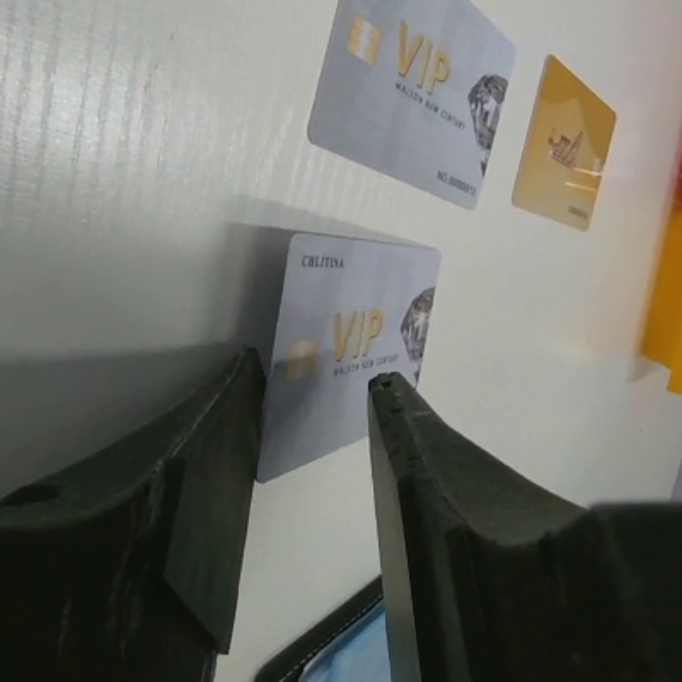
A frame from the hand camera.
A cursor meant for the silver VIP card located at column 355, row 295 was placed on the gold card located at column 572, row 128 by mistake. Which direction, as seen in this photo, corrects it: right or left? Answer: left
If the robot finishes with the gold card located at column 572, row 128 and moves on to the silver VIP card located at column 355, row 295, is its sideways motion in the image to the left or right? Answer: left
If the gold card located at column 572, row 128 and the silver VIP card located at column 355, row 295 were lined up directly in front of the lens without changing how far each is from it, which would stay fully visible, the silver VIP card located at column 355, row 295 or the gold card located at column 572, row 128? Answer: the silver VIP card
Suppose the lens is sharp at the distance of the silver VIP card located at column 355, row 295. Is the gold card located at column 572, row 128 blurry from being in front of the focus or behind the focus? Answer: behind the focus
